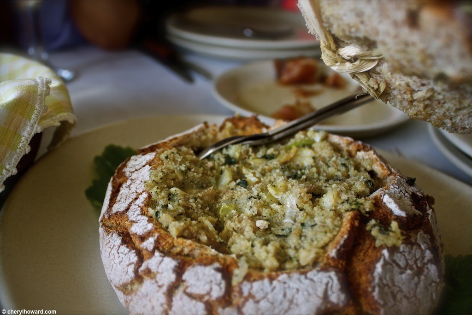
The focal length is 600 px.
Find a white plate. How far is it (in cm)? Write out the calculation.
Pixel: (274, 96)
Edge pixels: (214, 81), (404, 121)
Size in pixels = √((404 − 214)² + (121 − 81)²) = 194 px
True size ≈ 19.8 cm
Distance from the camera = focal length × true size / size in pixels = 600 × 19.8 / 194 = 61.2 cm
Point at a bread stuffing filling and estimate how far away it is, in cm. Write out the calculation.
Pixel: (262, 198)
Edge pixels: (152, 201), (377, 186)
Size in pixels = √((377 − 152)² + (201 − 186)²) = 225 px
True size ≈ 15.0 cm
Distance from the camera = focal length × true size / size in pixels = 600 × 15.0 / 225 = 40.0 cm
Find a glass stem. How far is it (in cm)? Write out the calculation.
Pixel: (35, 34)
Edge pixels: (29, 5), (40, 61)
Size in pixels = √((40 − 29)² + (61 − 5)²) = 57 px
True size ≈ 5.9 cm
Distance from the camera = focal length × true size / size in pixels = 600 × 5.9 / 57 = 62.1 cm
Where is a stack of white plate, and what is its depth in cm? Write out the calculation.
Pixel: (242, 33)
Edge pixels: (165, 26), (318, 43)
Size in pixels = √((318 − 165)² + (43 − 26)²) = 154 px
True size ≈ 18.7 cm
Distance from the camera = focal length × true size / size in pixels = 600 × 18.7 / 154 = 72.9 cm
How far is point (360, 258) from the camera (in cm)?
37.0
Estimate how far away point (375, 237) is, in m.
0.373
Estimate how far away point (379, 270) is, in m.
0.364
